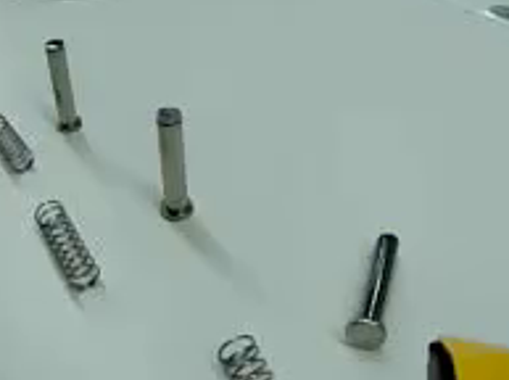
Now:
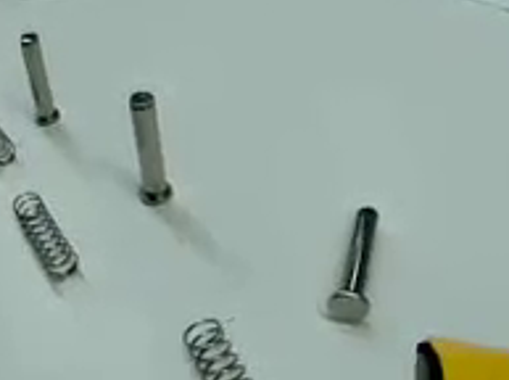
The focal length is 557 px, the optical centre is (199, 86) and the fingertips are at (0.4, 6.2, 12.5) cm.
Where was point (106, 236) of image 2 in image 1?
[125, 248]
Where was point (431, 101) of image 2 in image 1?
[452, 126]
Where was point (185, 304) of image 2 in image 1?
[204, 321]
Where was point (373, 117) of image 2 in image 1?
[394, 140]
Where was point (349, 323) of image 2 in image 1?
[366, 349]
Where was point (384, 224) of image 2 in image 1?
[403, 250]
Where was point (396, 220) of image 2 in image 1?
[415, 246]
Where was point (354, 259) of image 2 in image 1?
[374, 286]
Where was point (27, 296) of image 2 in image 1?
[44, 305]
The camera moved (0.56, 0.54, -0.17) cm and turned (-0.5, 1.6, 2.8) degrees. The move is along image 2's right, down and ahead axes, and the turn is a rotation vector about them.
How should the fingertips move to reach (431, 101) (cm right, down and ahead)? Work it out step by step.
In image 1: (452, 126)
Lens distortion: too large to triangulate
Estimated depth ~ 33.2 cm
Right of the camera ~ 14.7 cm
Down from the camera ~ 1.0 cm
Offset = (right, down, depth) - fingertips = (14.7, 1.0, 33.2) - (0.4, 6.2, 12.5) = (14.3, -5.2, 20.7) cm
Would closing now pinch that exact spot? no
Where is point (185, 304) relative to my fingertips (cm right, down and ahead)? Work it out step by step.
In image 1: (204, 321)
Lens distortion: too large to triangulate
Estimated depth ~ 21.7 cm
Right of the camera ~ -0.6 cm
Down from the camera ~ 9.0 cm
Offset = (right, down, depth) - fingertips = (-0.6, 9.0, 21.7) - (0.4, 6.2, 12.5) = (-1.0, 2.8, 9.2) cm
Would closing now pinch that exact spot? no
